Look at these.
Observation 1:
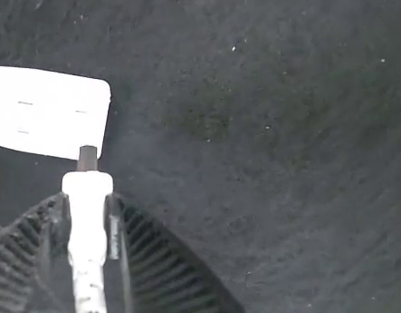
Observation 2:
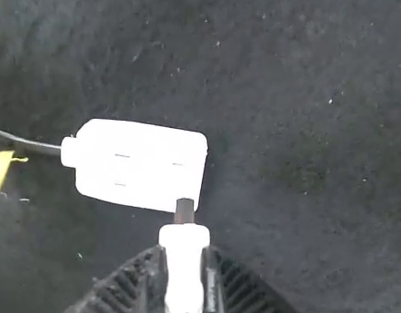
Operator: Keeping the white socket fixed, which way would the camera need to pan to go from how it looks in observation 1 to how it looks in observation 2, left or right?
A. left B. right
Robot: A
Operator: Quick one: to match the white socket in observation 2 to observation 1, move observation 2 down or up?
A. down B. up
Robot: B
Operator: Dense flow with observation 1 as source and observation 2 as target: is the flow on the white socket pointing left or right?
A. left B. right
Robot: B
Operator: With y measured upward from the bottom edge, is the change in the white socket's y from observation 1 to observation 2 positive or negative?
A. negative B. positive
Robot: A
